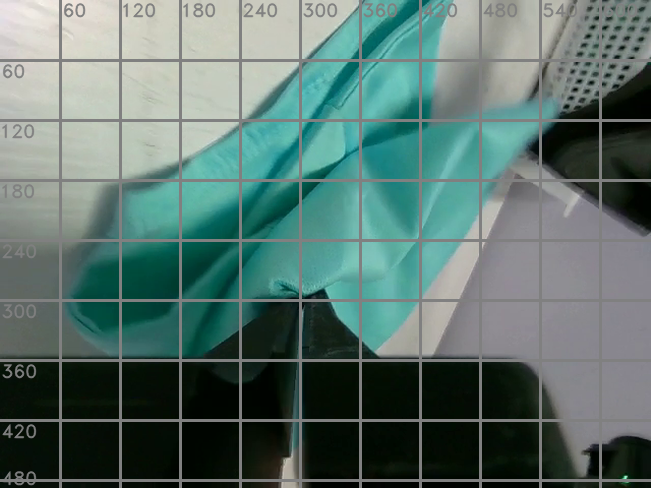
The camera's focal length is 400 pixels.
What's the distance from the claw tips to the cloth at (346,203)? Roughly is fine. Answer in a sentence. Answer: It measures 5 centimetres.
